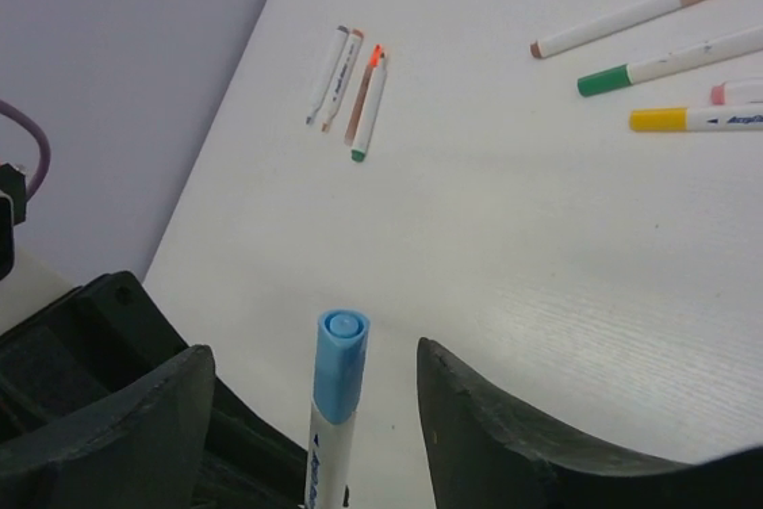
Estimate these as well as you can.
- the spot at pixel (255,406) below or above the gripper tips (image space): below
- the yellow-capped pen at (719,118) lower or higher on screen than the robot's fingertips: higher
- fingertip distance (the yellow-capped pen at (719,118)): 26.6 centimetres
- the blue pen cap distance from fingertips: 3.0 centimetres
